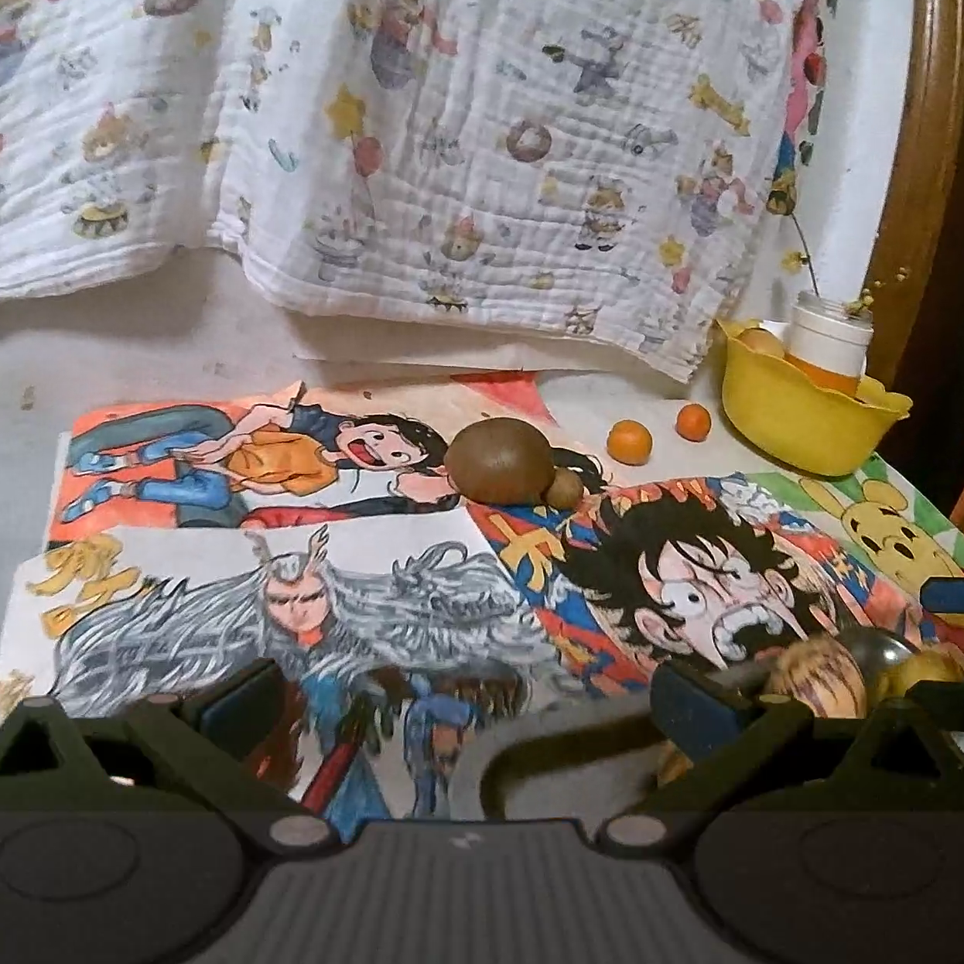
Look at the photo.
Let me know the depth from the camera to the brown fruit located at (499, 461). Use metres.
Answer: ~0.343 m.
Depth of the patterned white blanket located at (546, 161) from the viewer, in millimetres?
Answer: ~362 mm.
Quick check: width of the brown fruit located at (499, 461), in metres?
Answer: ~0.067 m.
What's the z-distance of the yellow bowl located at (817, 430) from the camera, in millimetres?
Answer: ~448 mm.
